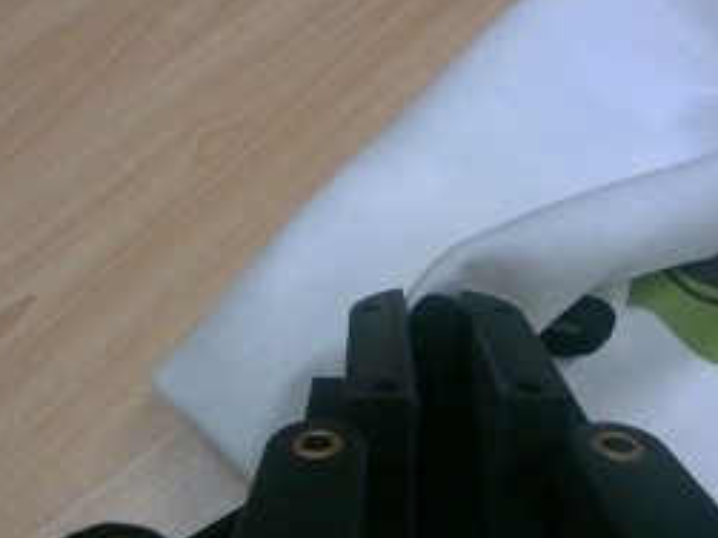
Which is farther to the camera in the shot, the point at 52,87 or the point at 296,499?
the point at 52,87

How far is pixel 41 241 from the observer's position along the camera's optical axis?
191 millimetres

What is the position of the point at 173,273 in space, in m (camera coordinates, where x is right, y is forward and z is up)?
(-0.053, 0.177, -0.001)

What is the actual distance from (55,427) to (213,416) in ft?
0.168

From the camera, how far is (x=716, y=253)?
156 millimetres

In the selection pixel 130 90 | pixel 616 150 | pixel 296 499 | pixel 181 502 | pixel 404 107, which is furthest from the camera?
pixel 130 90

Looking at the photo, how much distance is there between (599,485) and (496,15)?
198 millimetres

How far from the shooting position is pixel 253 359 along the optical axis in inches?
5.50

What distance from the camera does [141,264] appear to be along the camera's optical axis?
18.1 cm

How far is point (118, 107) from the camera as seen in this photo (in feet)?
0.725

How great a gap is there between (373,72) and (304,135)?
0.116 feet

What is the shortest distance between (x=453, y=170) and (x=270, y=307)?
66 mm

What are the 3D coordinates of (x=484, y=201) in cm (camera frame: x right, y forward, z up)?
(3.5, 17.1, 1.8)

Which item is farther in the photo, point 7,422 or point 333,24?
point 333,24

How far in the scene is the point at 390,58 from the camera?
0.218 meters

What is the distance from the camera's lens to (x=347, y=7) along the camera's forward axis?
0.237 metres

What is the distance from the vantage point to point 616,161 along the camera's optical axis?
0.171m

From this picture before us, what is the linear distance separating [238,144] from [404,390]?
14.6 centimetres

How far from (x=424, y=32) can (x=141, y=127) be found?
0.341 feet

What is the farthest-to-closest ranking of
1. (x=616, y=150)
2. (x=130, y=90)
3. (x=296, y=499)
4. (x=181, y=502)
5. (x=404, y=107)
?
(x=130, y=90) → (x=404, y=107) → (x=616, y=150) → (x=181, y=502) → (x=296, y=499)

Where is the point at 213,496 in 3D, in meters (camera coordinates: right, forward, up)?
(-0.032, 0.134, -0.050)

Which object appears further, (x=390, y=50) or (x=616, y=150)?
(x=390, y=50)

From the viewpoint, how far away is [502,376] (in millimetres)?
76
